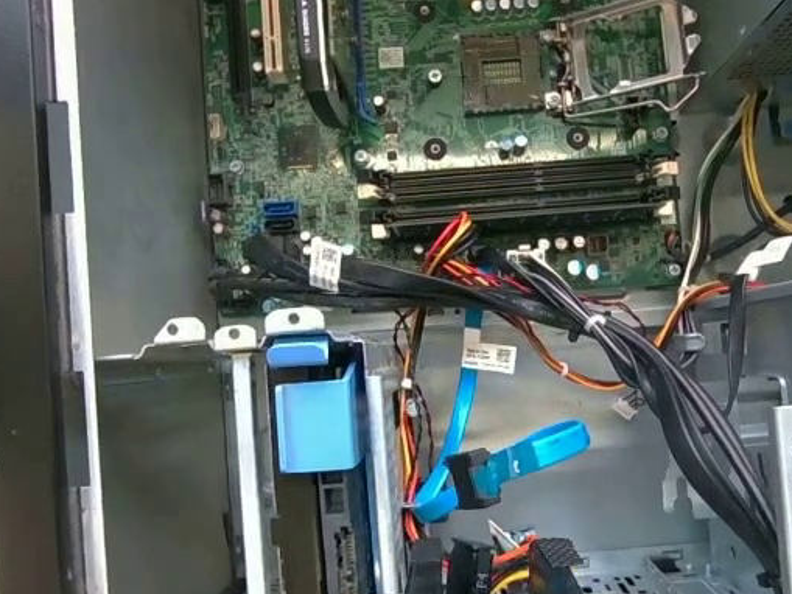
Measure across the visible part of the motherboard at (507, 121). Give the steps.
True size ≈ 24.2 cm
Opposite edges: (207, 121), (671, 121)
Size in pixels = 671 − 207 = 464 px
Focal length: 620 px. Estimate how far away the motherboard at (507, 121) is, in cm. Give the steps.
Distance from the camera = focal length × true size ÷ size in pixels = 620 × 24.2 ÷ 464 = 32.3 cm
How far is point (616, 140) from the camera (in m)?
0.324
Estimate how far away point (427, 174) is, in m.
0.314
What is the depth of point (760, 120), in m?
0.332
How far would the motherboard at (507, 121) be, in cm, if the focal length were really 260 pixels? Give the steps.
Distance from the camera = focal length × true size ÷ size in pixels = 260 × 24.2 ÷ 464 = 13.6 cm
